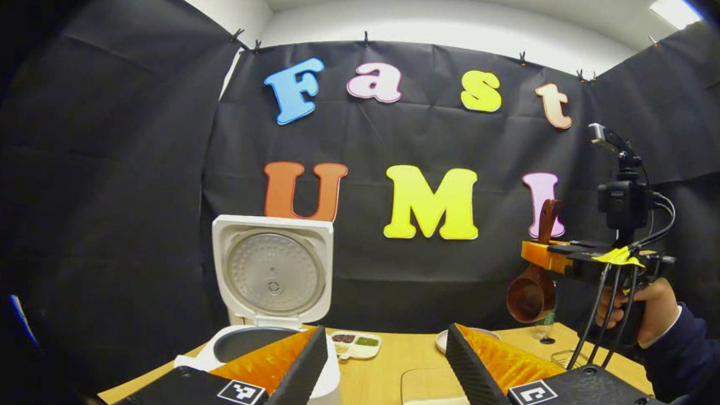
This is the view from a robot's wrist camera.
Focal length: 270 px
I need the actual distance from the point at [333, 111] to the point at [268, 160], not the on-screen one. Answer: Approximately 329 millimetres
Please report the distance between the lens and the point at [333, 111]. Answer: Approximately 983 millimetres
Q: distance between the point at [205, 297] and the point at [264, 114]? Answer: Approximately 855 millimetres
Work out how far the point at [228, 142] is from the point at [498, 121]. Answer: Approximately 1095 millimetres
The point at [268, 160] is how far from the camera? Answer: Approximately 963 millimetres
Which sits further from the lens, the point at [205, 297] or the point at [264, 114]? Answer: The point at [264, 114]
